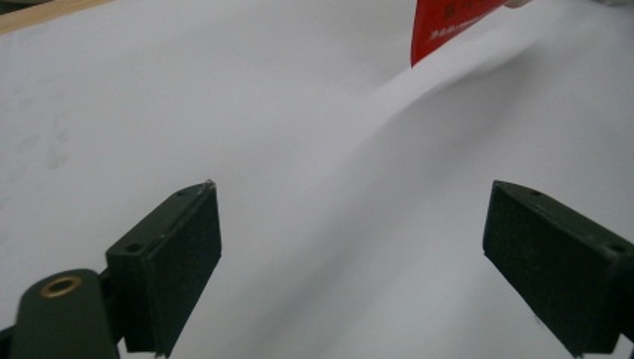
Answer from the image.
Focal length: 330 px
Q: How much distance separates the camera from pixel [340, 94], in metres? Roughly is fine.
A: 0.24 metres
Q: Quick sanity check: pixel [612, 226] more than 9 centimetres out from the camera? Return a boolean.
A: true
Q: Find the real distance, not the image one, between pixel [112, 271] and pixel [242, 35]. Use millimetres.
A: 273 millimetres
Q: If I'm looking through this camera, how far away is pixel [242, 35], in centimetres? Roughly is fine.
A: 29 centimetres
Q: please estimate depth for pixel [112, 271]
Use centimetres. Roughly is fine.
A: 6 centimetres
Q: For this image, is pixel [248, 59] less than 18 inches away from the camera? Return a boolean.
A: true
